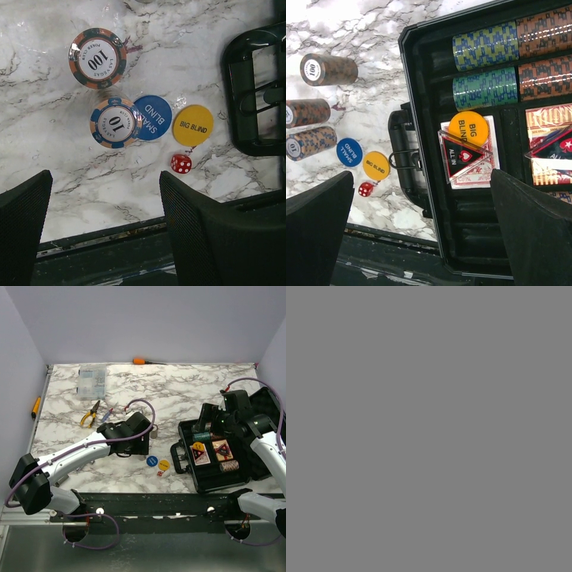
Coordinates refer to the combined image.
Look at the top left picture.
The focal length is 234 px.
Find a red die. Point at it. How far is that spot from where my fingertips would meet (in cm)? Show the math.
Where the fingertips would meet: at (105, 175), depth ≈ 14.9 cm
Red die: at (181, 163), depth ≈ 26.0 cm
Forward = object depth − fingertip depth = 26.0 − 14.9 = 11.1 cm
Right of the fingertips ≈ 8.0 cm
Down from the fingertips ≈ 0.1 cm
Straight-line distance = √(forward² + right² + down²) = √(11.1² + 8.0² + 0.1²) = 13.7 cm
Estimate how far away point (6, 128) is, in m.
0.230
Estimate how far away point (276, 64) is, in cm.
25.2
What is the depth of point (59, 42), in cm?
21.1
